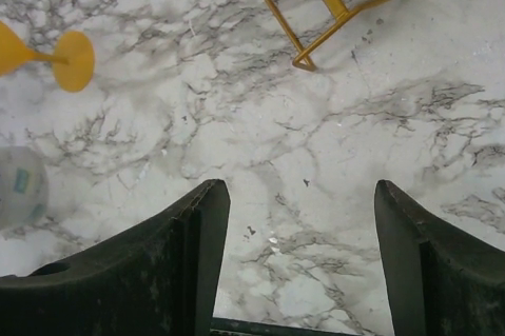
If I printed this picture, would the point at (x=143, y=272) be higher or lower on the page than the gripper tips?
lower
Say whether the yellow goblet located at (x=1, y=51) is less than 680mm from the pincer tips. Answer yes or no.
yes
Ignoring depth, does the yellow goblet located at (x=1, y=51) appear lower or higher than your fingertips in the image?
higher
